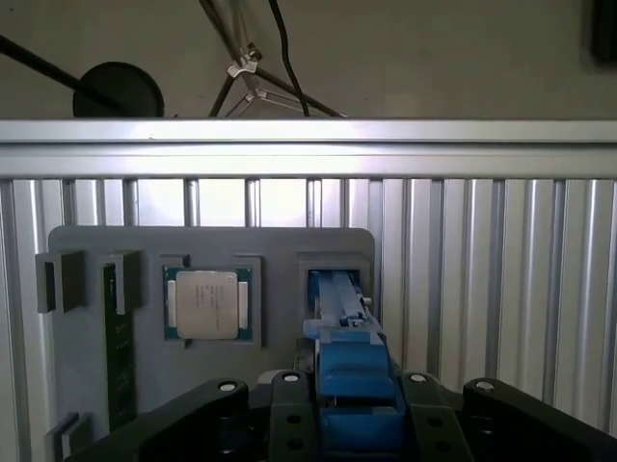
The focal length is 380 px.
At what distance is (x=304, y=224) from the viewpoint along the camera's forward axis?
0.805 feet

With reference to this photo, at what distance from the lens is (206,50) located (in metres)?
1.025

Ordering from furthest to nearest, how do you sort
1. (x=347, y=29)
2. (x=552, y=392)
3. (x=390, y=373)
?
1. (x=347, y=29)
2. (x=552, y=392)
3. (x=390, y=373)

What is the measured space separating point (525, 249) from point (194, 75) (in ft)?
3.286

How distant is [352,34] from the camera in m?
1.030

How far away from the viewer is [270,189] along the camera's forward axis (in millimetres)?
245

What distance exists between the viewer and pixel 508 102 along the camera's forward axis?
1.041 m

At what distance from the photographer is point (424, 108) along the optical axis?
1037 millimetres

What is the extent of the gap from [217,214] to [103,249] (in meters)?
0.074

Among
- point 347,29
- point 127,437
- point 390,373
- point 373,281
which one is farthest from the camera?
point 347,29

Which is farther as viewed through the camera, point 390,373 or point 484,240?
point 484,240

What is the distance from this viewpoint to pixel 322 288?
19.1cm

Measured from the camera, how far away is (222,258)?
23.7 cm

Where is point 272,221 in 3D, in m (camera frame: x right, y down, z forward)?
(-0.023, -0.009, 0.245)

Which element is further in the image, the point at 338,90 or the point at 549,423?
the point at 338,90

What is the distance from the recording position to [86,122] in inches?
9.33

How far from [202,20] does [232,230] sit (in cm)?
100.6

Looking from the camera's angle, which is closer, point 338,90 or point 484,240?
point 484,240

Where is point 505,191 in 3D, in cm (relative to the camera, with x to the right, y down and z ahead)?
(12.9, -3.0, 24.8)

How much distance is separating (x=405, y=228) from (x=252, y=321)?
11.3 cm

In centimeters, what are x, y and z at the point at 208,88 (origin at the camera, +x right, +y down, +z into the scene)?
(-26.8, -40.1, 102.7)

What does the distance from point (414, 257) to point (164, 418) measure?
190 mm

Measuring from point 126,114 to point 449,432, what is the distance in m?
1.090
